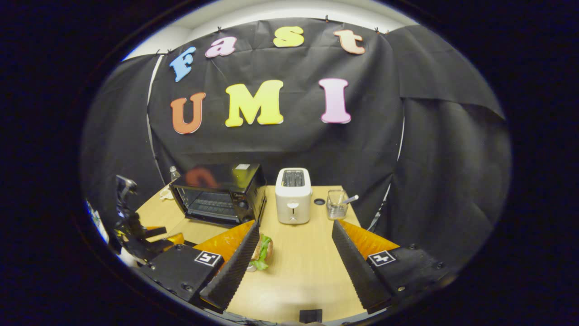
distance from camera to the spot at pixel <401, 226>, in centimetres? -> About 63.2 cm.
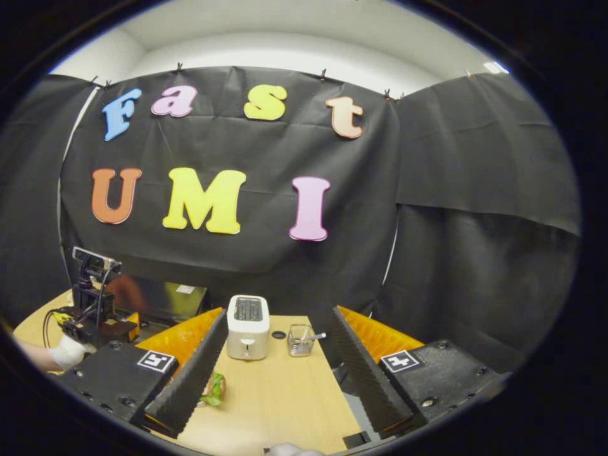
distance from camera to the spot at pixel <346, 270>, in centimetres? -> About 91.9 cm.
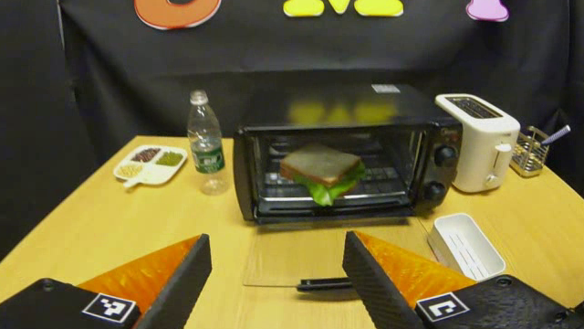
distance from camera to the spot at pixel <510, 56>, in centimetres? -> About 65.4 cm.
